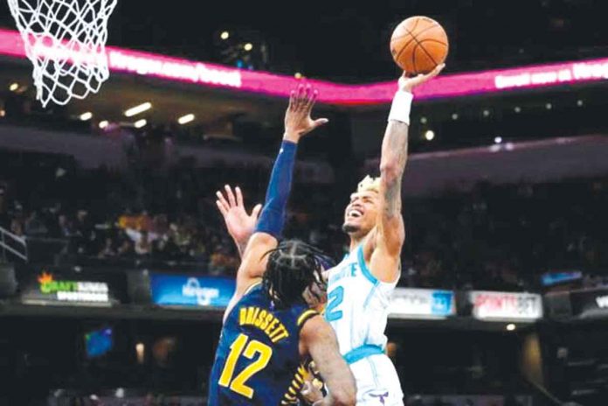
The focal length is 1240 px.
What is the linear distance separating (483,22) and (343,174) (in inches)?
185

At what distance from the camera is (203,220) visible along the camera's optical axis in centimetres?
2302

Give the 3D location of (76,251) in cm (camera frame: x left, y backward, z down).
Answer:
(355, -1939, 76)

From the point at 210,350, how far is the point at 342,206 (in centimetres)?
508

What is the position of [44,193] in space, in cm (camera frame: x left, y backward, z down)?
(438, -2094, -15)

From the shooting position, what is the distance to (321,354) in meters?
4.80

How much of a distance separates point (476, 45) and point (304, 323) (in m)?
23.8

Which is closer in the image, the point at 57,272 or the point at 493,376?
the point at 57,272

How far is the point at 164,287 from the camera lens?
1914cm

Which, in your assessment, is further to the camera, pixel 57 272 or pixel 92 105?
pixel 92 105

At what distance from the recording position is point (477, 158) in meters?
29.2

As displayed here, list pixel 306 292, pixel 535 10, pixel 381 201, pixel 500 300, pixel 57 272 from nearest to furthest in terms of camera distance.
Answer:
1. pixel 306 292
2. pixel 381 201
3. pixel 57 272
4. pixel 500 300
5. pixel 535 10

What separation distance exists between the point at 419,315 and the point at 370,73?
24.5 feet

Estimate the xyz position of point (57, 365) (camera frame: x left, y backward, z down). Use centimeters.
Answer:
(408, -2052, 268)

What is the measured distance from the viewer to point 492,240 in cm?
2642

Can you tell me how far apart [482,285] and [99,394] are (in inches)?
333

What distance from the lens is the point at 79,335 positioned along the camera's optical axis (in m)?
20.9

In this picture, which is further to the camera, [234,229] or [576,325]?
[576,325]

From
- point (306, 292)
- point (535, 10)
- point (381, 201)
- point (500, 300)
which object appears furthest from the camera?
point (535, 10)

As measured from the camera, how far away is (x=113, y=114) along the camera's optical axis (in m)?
25.7

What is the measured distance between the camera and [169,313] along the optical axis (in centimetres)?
1955

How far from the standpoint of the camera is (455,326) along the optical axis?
2353 cm

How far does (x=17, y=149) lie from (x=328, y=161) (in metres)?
7.93
